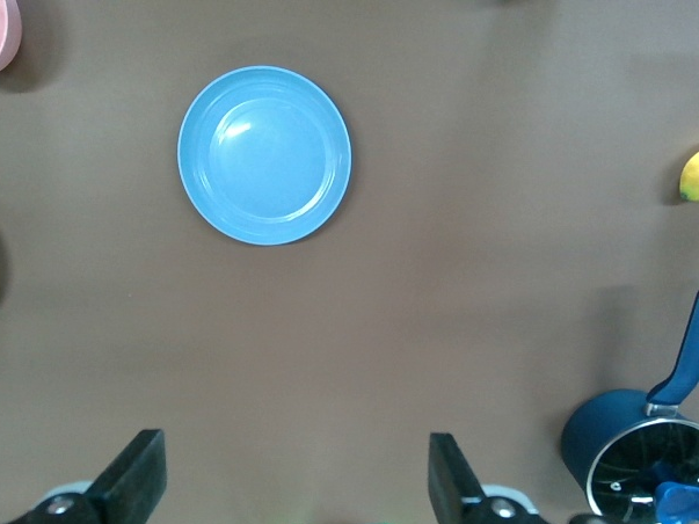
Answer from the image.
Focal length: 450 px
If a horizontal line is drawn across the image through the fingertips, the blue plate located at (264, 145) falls above it.
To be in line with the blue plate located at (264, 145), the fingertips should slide 0.063 m left.
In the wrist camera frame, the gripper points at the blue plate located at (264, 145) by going up.
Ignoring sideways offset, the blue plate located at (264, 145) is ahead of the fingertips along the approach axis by 0.382 m.
